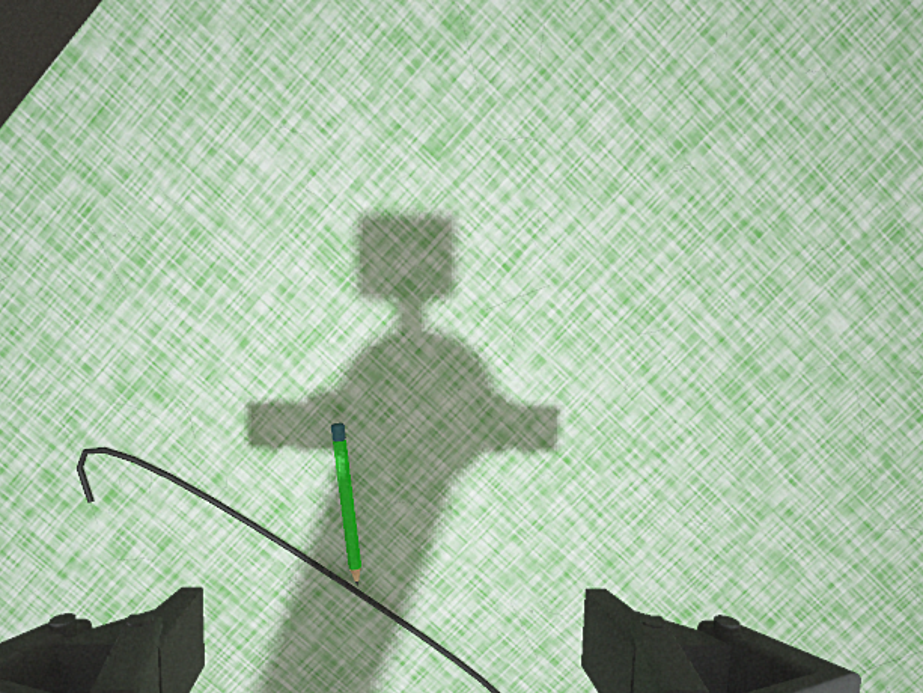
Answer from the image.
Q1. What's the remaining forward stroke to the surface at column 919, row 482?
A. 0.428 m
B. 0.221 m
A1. B.

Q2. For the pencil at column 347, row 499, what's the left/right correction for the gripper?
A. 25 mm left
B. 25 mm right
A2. A.

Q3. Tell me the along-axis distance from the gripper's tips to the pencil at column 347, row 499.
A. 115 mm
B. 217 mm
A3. B.

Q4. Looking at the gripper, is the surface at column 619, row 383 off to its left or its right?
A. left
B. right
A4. B.

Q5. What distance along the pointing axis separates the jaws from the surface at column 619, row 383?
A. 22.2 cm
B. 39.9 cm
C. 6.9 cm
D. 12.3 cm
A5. A.

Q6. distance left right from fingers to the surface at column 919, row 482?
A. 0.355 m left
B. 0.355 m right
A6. B.

